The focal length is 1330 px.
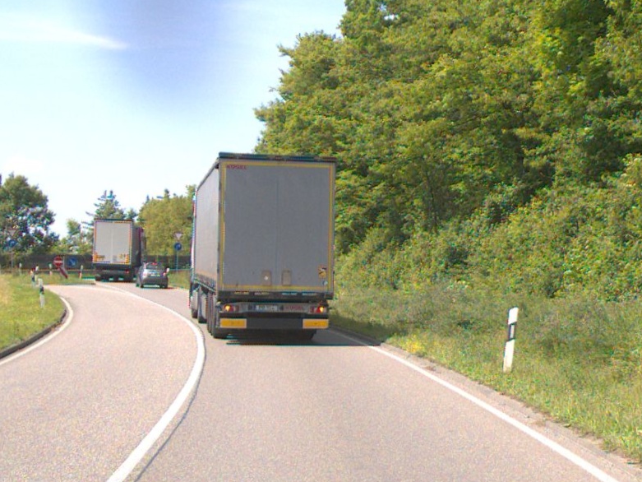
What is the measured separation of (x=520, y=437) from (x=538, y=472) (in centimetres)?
223

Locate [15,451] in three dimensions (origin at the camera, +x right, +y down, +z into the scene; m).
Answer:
(-2.67, 1.77, 11.79)

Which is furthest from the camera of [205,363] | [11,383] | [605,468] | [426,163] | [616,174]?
[426,163]

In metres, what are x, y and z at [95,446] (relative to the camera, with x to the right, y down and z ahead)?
(-2.04, 1.77, 12.15)

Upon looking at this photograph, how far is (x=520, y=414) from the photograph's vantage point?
1480 centimetres

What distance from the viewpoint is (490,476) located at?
10127 mm

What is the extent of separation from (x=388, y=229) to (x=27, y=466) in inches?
1665

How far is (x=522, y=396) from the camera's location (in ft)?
52.5

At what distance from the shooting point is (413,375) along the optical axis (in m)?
20.4

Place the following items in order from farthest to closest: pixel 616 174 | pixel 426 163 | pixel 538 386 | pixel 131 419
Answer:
pixel 426 163 → pixel 616 174 → pixel 538 386 → pixel 131 419

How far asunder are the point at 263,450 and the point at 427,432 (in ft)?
6.71

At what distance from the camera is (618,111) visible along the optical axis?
30305 mm

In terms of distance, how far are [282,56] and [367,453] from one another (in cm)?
6384

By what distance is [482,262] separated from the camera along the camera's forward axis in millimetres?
35255

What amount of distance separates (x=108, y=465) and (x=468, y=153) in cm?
3428

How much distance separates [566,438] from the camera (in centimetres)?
1252

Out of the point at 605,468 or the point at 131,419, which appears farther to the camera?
the point at 131,419

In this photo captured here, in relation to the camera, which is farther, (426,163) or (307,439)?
(426,163)

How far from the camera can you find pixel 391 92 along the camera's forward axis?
46.8 meters

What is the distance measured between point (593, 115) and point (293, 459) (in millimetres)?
19015

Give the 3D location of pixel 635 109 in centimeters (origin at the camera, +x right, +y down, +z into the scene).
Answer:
(676, -269, 2826)

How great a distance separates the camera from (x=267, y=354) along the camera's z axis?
2502 centimetres

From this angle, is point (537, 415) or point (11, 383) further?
point (11, 383)
